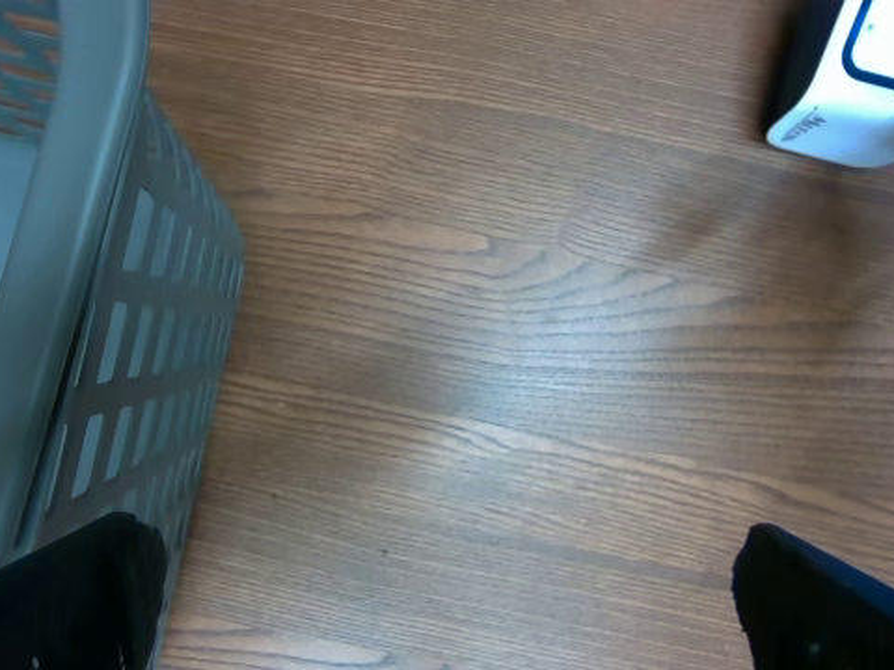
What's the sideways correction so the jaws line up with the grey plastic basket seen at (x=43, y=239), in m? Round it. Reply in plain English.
The lateral shift required before the jaws line up with the grey plastic basket seen at (x=43, y=239) is 0.08 m to the left.
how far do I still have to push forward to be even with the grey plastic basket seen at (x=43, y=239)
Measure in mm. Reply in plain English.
Along the gripper's pointing direction, the grey plastic basket seen at (x=43, y=239) lies ahead of the fingertips by 41 mm.
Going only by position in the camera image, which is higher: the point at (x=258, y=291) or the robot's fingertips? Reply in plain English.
The point at (x=258, y=291) is higher in the camera image.
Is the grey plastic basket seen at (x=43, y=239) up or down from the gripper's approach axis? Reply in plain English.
In the gripper's frame, the vertical direction toward the grey plastic basket seen at (x=43, y=239) is up.
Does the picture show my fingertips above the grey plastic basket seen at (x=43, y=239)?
No.
